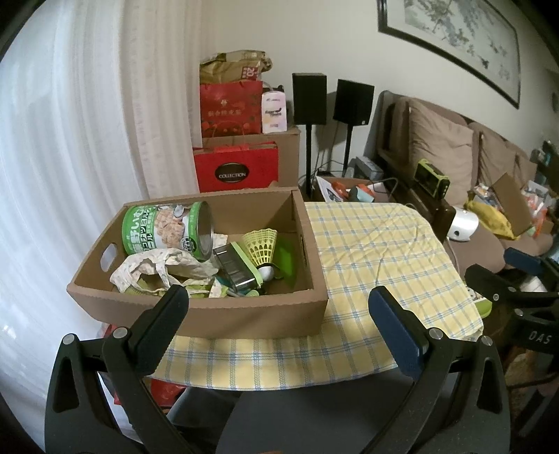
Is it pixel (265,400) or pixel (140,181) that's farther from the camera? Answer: Probably pixel (140,181).
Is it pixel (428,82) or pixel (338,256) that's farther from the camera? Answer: Probably pixel (428,82).
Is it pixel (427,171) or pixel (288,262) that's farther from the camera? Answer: Probably pixel (427,171).
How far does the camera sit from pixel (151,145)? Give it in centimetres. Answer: It's 35.1 cm away.
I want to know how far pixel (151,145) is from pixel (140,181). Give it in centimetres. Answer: It's about 9.4 cm.
